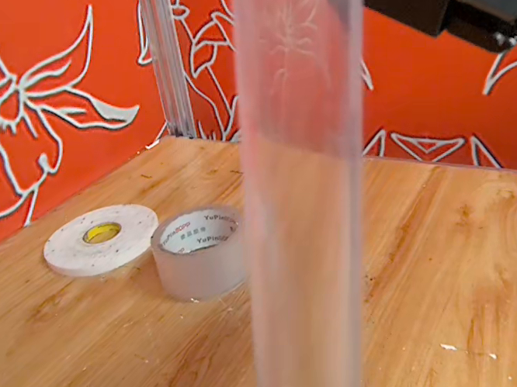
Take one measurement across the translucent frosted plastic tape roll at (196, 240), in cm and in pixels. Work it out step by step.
Physical span: about 9.3 cm
Edge pixels: (195, 209), (201, 299)
Span in pixels = sqrt((201 - 195)^2 + (299 - 209)^2) = 90 px
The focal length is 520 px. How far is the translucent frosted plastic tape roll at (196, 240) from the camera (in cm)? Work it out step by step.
Depth = focal length * physical span / span in pixels = 520 * 9.3 / 90 = 53.7 cm
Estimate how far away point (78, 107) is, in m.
0.754
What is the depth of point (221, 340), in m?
0.439
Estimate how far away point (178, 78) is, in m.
0.896
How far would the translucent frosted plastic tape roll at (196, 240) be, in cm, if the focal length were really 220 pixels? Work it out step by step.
Depth = focal length * physical span / span in pixels = 220 * 9.3 / 90 = 22.7 cm
